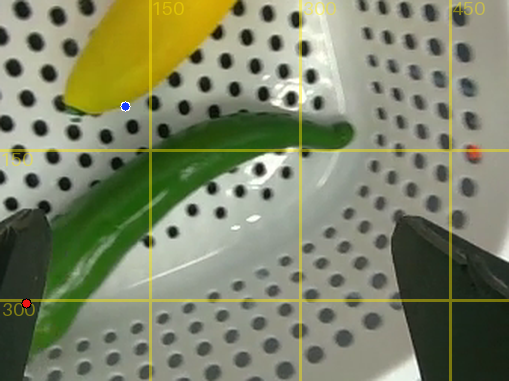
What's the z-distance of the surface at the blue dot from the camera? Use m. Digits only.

0.221

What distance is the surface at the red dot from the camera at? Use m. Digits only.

0.131

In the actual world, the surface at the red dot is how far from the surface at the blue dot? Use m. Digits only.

0.106

